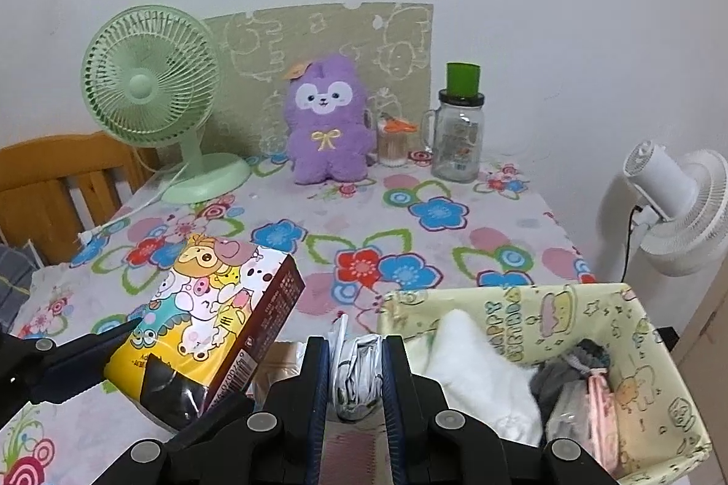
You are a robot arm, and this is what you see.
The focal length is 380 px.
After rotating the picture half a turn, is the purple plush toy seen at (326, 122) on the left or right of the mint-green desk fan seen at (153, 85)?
Left.
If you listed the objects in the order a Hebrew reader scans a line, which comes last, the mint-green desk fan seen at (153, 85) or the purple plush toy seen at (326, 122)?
The mint-green desk fan.
